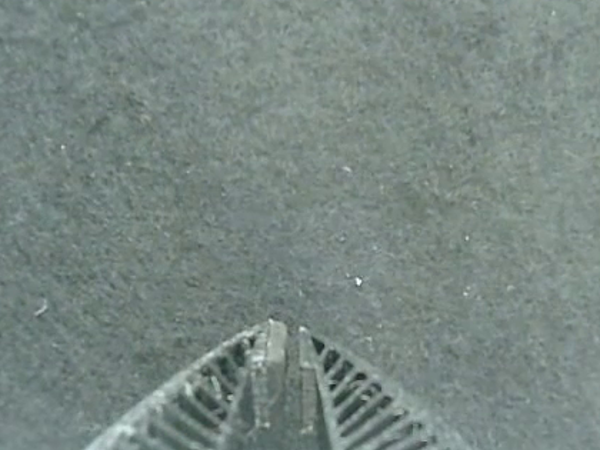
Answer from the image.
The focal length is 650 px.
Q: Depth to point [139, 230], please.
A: 150 mm
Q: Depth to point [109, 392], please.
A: 144 mm
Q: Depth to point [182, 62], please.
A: 155 mm
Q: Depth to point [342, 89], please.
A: 152 mm
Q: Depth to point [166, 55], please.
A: 156 mm
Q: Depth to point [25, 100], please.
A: 157 mm
